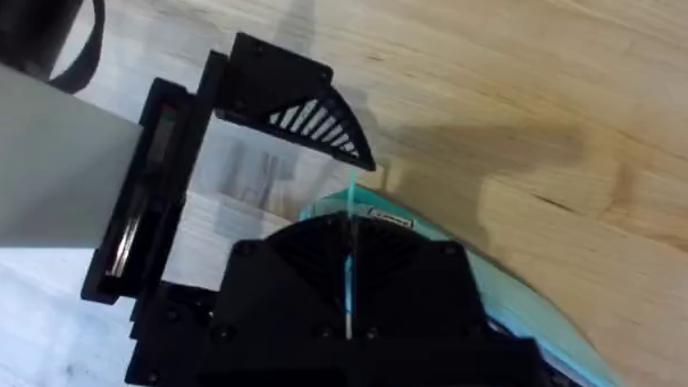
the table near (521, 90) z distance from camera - 12.3 inches
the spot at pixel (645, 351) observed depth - 12.1 inches
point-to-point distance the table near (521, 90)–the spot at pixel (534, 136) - 1.4 inches
